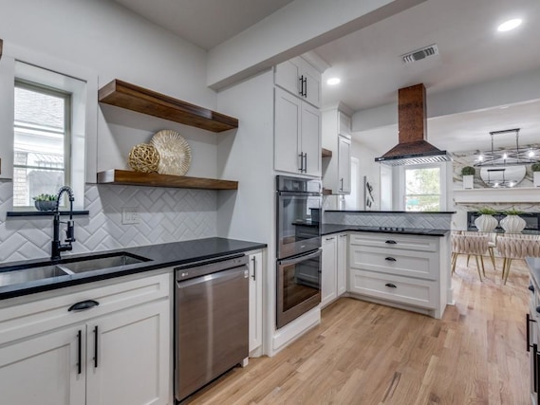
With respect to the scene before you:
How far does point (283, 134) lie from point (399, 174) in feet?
22.1

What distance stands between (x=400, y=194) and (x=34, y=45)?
328 inches

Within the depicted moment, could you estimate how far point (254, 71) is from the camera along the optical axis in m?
2.40

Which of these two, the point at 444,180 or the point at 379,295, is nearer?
the point at 379,295

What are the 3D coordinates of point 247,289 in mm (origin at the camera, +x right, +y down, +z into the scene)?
(-174, 649, 2076)

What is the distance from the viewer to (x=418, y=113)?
368 cm

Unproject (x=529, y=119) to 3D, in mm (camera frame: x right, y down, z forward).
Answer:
(4201, -1359, 4785)

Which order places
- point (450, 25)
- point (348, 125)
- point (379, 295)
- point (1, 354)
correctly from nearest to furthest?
point (1, 354) < point (450, 25) < point (379, 295) < point (348, 125)

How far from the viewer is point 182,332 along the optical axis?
164 centimetres

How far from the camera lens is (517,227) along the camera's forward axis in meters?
5.65

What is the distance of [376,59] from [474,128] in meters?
3.45

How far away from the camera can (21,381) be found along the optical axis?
1.10m

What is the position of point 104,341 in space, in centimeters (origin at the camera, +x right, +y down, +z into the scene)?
(-82, 69, 134)

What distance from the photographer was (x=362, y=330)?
2.80 metres

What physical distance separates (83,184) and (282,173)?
59.1 inches

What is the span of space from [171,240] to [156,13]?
181 centimetres

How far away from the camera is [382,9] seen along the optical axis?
1712mm

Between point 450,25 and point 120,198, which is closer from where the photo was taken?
point 120,198

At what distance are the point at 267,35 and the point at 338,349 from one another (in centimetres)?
267

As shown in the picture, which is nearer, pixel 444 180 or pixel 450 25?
pixel 450 25

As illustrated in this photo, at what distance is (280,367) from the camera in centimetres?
214

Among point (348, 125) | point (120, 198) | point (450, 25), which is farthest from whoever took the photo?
point (348, 125)

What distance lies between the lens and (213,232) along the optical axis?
8.86ft
